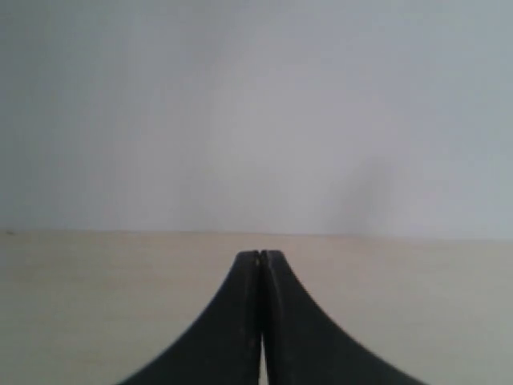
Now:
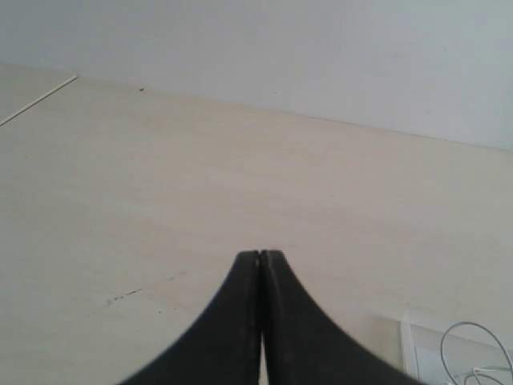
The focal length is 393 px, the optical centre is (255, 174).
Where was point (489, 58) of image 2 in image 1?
[314, 181]
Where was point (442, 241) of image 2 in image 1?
hidden
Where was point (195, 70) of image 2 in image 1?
[76, 211]
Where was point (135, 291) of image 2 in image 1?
out of view
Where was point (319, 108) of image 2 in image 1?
[194, 228]
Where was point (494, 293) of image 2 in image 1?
out of view
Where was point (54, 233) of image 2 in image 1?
out of view
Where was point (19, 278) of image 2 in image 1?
out of view
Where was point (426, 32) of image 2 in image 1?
[266, 167]
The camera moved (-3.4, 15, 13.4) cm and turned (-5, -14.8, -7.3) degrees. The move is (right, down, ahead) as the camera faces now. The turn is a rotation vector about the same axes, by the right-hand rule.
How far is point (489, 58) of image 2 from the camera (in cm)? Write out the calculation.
Same point in image 1: (314, 181)
Lens distortion: small
Corrected for the turn = (314, 181) rotated by (5, 14.8, 7.3) degrees = (425, 161)
Disparity in y = 161 − 58 = 103 px
Pixels from centre = 161 − 174 = -13 px
Depth = (focal length × move down − pixels from centre × move ahead) / disparity = (393 × 15 − (-13) × 13.4) / 103 = (5895 − (-174.2)) / 103 = 6069.2 / 103 = 58.9 cm
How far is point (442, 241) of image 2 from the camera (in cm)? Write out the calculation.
Same point in image 1: hidden, so can't triangulate
Depth ≈ 43.6 cm
